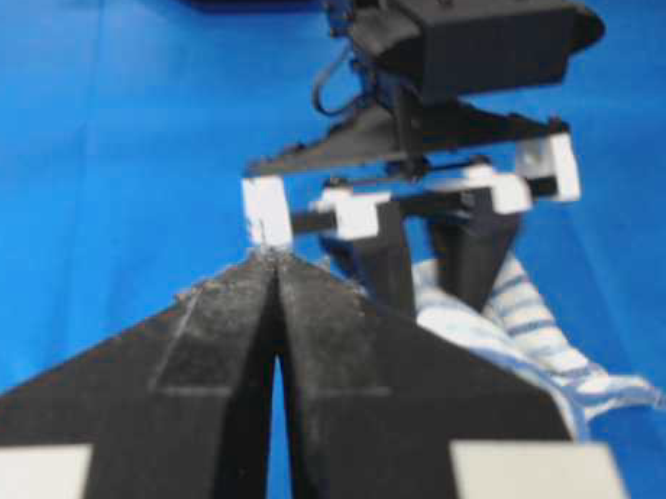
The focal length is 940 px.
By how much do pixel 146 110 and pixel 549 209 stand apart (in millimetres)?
251

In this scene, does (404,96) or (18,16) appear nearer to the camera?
(404,96)

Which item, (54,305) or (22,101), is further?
(22,101)

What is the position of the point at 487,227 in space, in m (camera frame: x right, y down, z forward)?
(0.063, -0.009, 0.390)

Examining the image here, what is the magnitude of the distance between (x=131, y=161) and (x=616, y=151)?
0.954 ft

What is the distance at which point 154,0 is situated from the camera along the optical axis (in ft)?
2.248

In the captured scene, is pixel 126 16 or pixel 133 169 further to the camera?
pixel 126 16

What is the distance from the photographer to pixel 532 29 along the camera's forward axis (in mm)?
317

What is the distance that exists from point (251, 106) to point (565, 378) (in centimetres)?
27.2

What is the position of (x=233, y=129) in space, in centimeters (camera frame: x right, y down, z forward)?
(-6.1, -7.4, 57.5)

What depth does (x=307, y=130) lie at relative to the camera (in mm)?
577

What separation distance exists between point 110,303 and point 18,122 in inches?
6.76

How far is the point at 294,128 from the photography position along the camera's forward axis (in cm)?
57.9

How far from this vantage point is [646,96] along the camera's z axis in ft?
2.044

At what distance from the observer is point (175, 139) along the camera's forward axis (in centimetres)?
56.4

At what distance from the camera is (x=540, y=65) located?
326 mm

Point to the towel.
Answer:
(516,324)

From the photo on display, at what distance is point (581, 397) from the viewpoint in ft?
1.389
